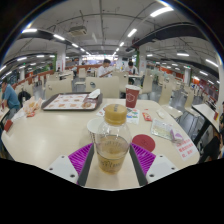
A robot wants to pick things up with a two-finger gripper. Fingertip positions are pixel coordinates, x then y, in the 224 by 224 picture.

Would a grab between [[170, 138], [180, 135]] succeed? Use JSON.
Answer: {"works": true}

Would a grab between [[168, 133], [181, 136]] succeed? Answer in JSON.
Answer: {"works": true}

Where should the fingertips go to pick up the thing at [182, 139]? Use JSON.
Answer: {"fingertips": [[169, 140], [184, 142]]}

